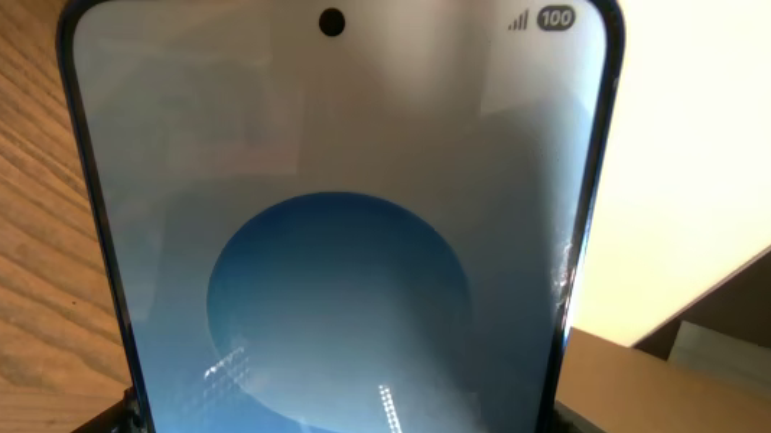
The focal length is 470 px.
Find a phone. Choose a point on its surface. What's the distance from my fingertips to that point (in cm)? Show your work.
Where the fingertips would meet: pixel (341, 426), depth ≈ 9.5 cm
Phone: pixel (340, 146), depth ≈ 6.8 cm
Ahead = object depth - fingertip depth = 6.8 - 9.5 = -2.7 cm
Right of the fingertips ≈ 0.0 cm
Down from the fingertips ≈ -5.0 cm
Distance = √(ahead² + right² + down²) = √((-2.7)² + 0.0² + (-5.0)²) = 5.7 cm
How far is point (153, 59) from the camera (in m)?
0.06
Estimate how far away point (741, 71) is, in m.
0.30
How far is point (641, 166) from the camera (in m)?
0.43
